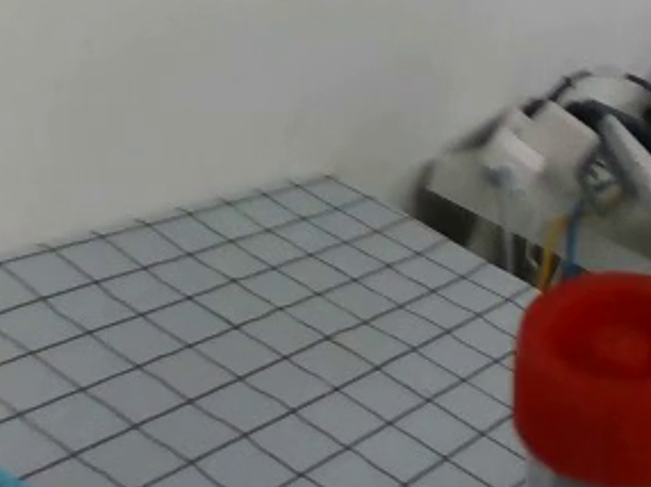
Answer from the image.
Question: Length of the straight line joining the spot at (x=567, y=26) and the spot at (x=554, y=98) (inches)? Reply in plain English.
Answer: The spot at (x=567, y=26) and the spot at (x=554, y=98) are 3.1 in apart.

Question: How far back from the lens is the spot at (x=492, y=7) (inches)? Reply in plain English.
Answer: The estimated depth of the spot at (x=492, y=7) from the camera is 45.3 in.

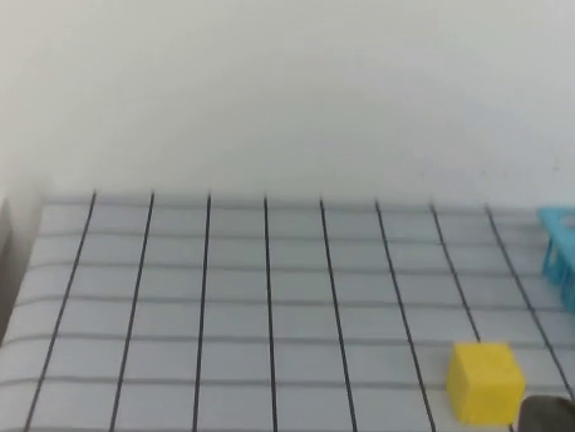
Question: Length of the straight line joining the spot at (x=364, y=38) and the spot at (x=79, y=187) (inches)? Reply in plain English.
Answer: The spot at (x=364, y=38) and the spot at (x=79, y=187) are 11.8 in apart.

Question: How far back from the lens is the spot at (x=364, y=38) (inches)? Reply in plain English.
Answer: The estimated depth of the spot at (x=364, y=38) from the camera is 25.8 in.

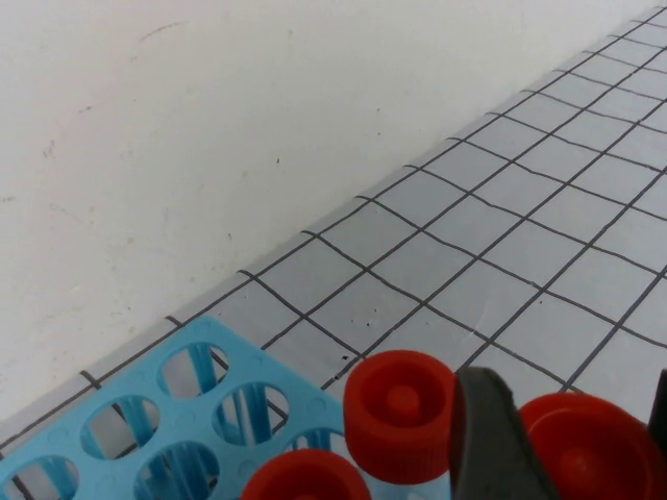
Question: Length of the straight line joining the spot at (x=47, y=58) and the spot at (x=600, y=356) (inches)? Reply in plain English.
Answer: The spot at (x=47, y=58) and the spot at (x=600, y=356) are 10.5 in apart.

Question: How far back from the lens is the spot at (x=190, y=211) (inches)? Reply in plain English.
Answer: The estimated depth of the spot at (x=190, y=211) from the camera is 12.0 in.

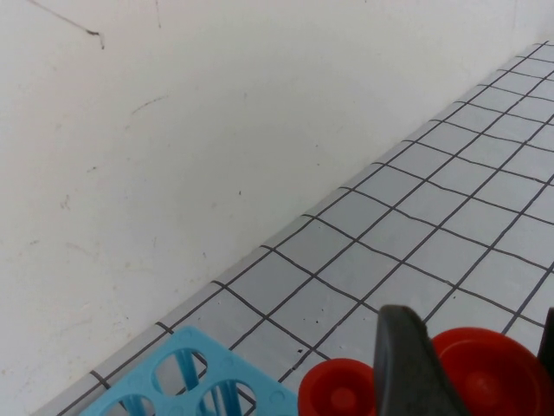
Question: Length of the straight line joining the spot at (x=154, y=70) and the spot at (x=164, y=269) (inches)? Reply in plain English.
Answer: The spot at (x=154, y=70) and the spot at (x=164, y=269) are 4.9 in apart.

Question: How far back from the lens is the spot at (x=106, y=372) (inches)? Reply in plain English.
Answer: The estimated depth of the spot at (x=106, y=372) from the camera is 12.7 in.

